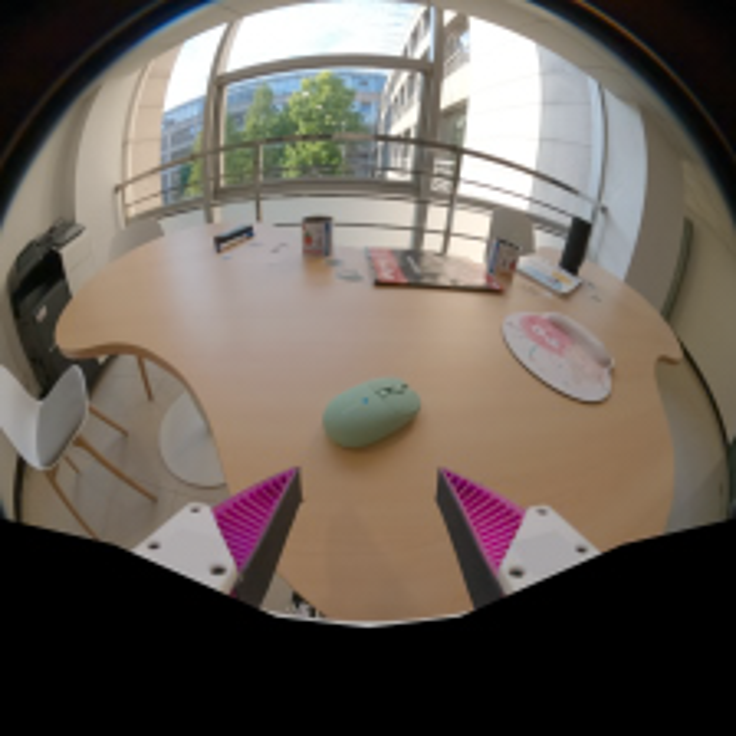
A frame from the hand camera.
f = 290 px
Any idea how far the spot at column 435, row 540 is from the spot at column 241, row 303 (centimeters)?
44.2
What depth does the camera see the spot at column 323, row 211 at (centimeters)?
176.1
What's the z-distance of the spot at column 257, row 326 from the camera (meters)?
0.398
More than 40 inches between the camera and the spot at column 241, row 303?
No.
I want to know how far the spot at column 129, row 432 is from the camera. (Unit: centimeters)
103.8
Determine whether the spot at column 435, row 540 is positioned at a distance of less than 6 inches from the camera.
No.
